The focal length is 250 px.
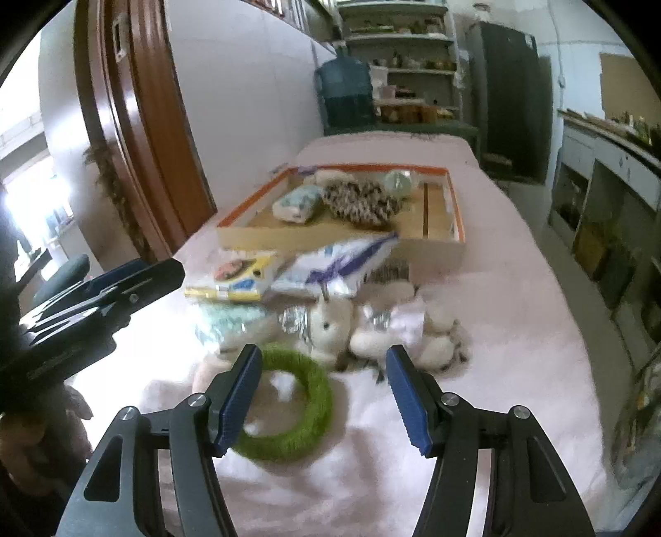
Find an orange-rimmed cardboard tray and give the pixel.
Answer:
(450, 194)

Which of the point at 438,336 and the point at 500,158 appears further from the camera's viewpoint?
the point at 500,158

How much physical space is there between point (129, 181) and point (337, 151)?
21.15 inches

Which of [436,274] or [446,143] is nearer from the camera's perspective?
[436,274]

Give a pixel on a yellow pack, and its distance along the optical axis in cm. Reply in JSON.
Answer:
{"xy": [236, 281], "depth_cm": 21.4}

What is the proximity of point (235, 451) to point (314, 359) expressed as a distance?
0.278 feet

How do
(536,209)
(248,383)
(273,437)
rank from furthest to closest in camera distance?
(536,209) → (273,437) → (248,383)

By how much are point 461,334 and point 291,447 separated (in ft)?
0.476

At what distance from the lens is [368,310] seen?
17.7 cm

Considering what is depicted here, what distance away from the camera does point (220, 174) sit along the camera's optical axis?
44.9 cm

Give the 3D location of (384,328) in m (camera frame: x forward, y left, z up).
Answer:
(0.160, -0.038, -0.029)

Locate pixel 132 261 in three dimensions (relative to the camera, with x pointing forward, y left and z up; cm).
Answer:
(16.2, 15.7, 1.7)

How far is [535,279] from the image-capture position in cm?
19.9

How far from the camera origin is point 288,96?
0.719 metres

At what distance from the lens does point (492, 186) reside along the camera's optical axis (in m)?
0.384

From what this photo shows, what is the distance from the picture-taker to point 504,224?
0.924ft

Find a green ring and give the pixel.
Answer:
(288, 413)

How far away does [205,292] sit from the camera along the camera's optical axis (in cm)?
20.5

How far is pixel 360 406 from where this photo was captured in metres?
0.149

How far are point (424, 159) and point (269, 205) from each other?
0.378m
